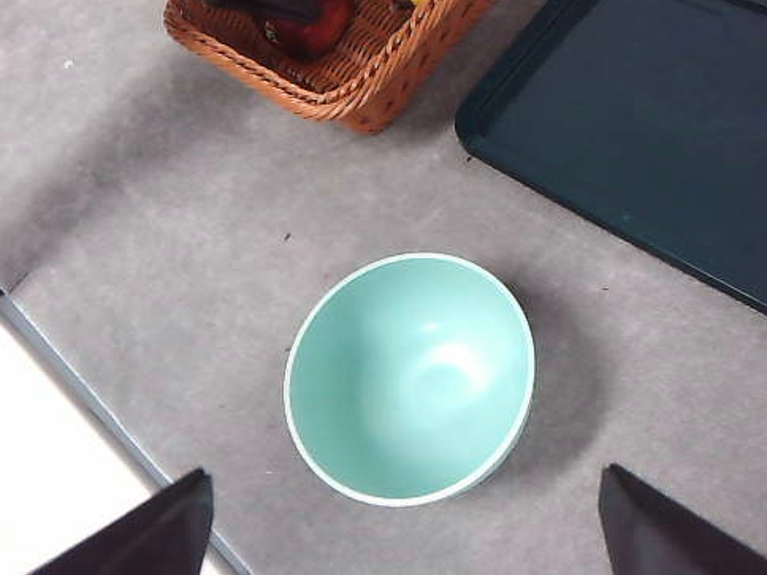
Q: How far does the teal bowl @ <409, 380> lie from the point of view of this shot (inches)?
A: Depth: 15.0 in.
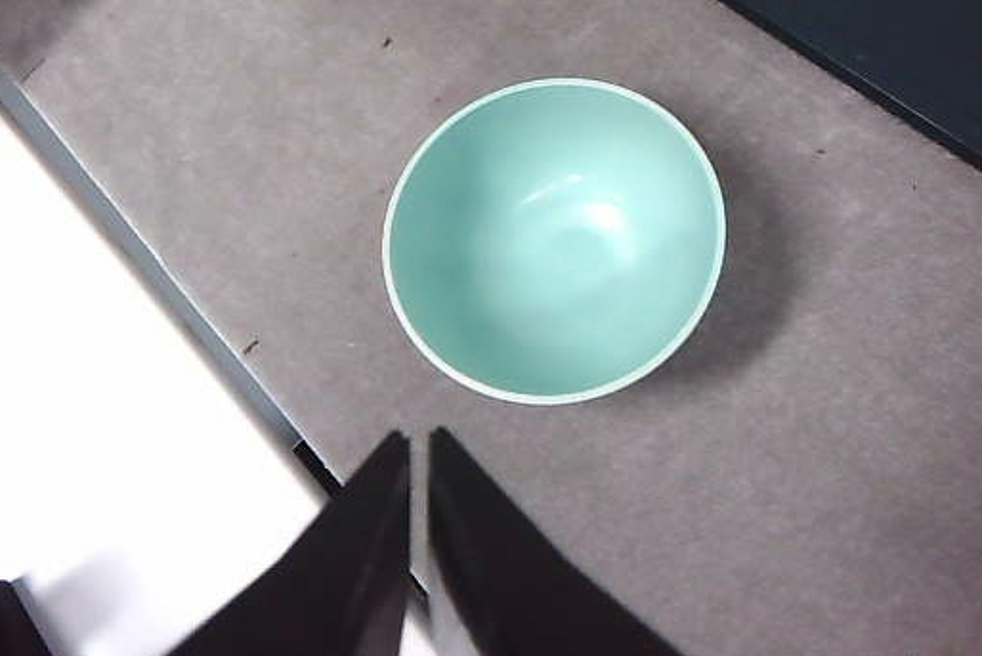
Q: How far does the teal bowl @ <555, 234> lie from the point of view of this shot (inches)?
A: Depth: 14.1 in.
